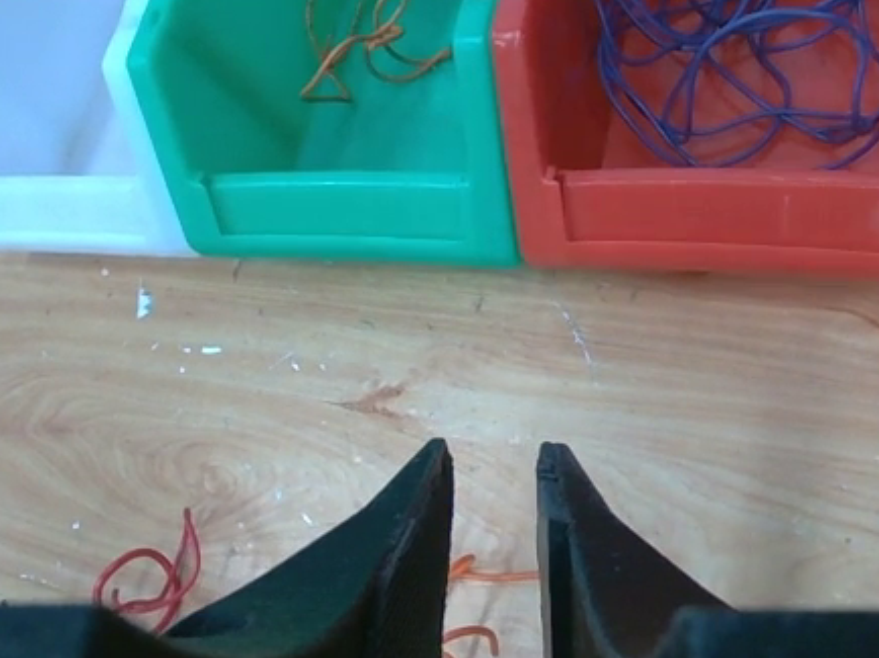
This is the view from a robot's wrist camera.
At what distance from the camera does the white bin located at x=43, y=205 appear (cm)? 31.5cm
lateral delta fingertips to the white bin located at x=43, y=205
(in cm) left 17.3cm
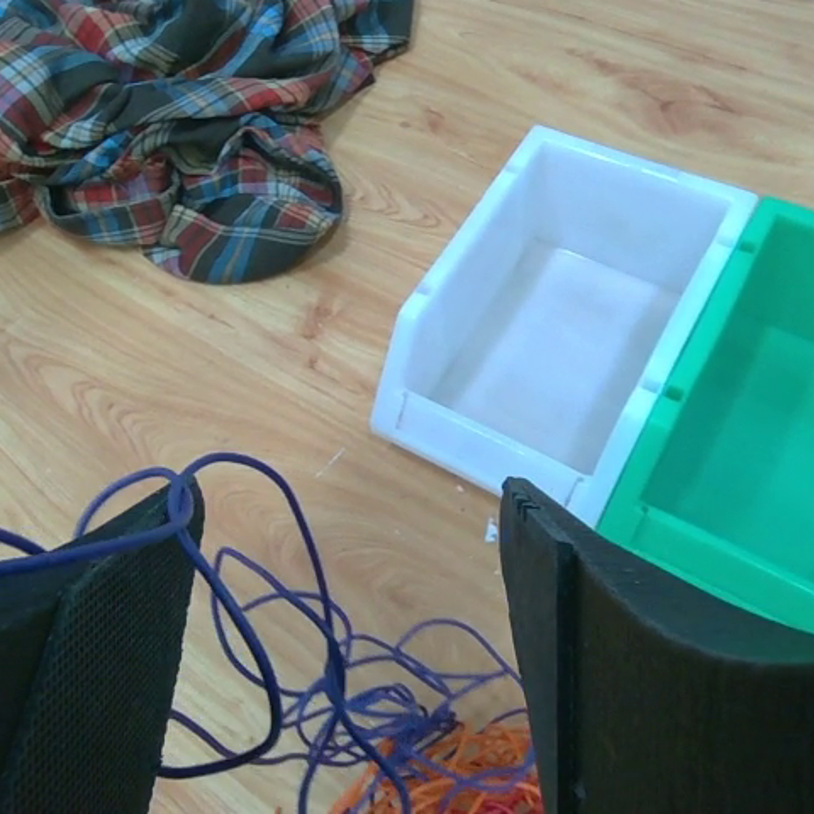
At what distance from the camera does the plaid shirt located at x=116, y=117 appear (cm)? 45.4cm
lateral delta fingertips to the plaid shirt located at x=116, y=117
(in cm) left 16.2cm
